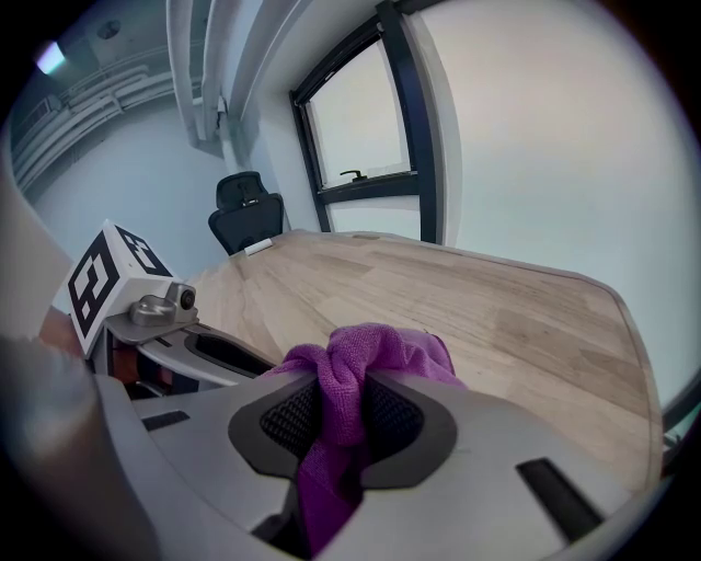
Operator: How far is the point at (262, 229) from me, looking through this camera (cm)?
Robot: Roughly 99.0 cm.
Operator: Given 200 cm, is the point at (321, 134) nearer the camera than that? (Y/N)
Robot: Y
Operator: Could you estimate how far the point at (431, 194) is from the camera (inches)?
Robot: Estimated at 22.1 in.
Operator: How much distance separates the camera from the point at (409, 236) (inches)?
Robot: 31.8 in or so.
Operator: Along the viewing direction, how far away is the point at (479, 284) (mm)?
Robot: Approximately 224 mm.
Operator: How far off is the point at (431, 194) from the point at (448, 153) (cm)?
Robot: I get 19.4 cm.
